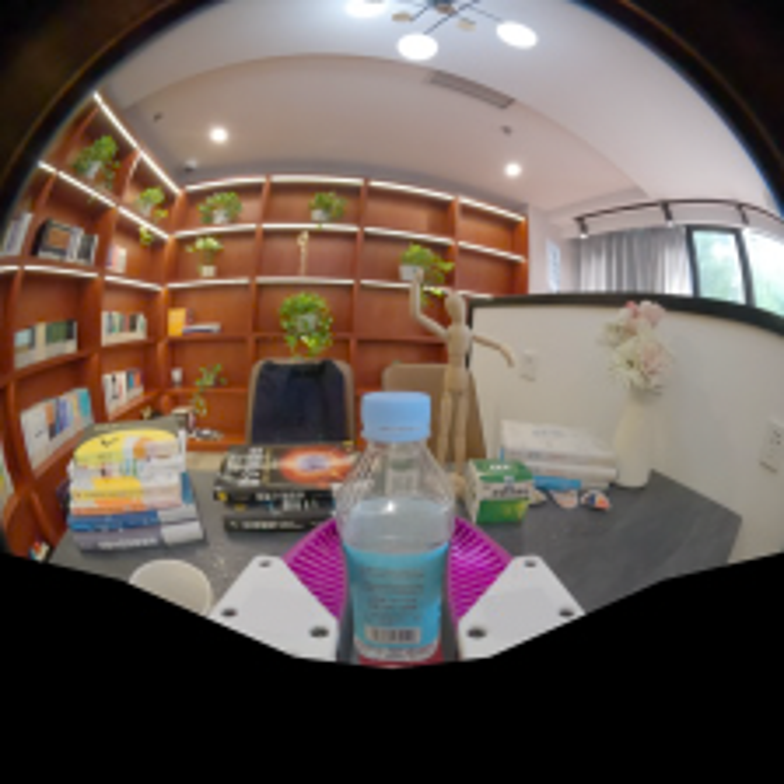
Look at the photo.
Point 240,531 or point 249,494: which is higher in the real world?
Point 249,494 is higher.
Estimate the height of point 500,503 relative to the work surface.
Its height is 1.4 inches.
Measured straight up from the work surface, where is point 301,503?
It's 0.9 inches up.
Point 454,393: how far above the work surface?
It's 6.6 inches up.
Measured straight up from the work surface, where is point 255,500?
It's 1.1 inches up.
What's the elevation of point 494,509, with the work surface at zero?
It's 1.0 inches up.
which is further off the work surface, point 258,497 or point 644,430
It's point 644,430.
